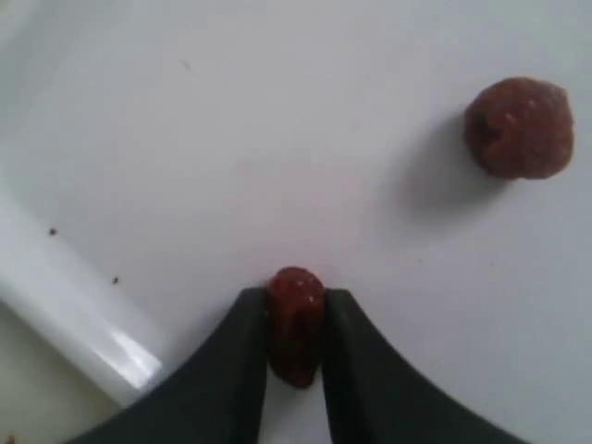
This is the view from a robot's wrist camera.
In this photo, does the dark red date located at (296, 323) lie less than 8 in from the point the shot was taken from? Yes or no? yes
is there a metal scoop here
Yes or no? no
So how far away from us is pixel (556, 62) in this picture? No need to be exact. 5 in
